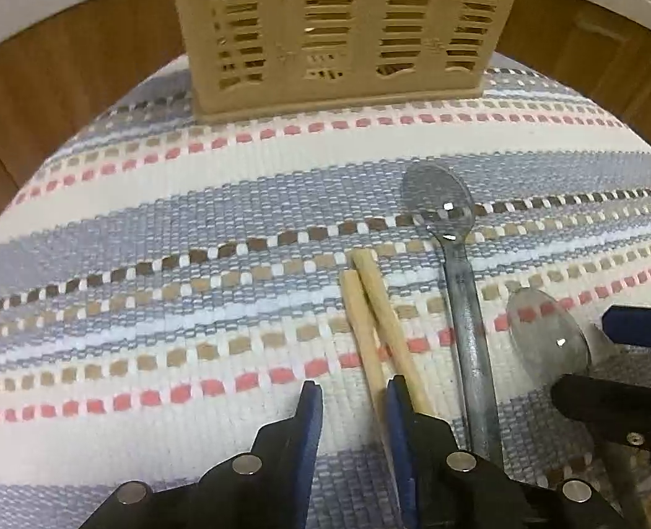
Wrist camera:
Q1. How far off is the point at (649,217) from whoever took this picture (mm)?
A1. Roughly 181 mm

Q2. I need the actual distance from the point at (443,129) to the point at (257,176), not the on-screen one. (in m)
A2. Roughly 0.108 m

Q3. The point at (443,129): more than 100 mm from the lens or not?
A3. Yes

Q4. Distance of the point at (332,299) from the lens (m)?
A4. Roughly 0.148 m

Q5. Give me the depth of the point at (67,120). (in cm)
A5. Roughly 29.9 cm

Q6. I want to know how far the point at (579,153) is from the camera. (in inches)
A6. Roughly 8.0 in

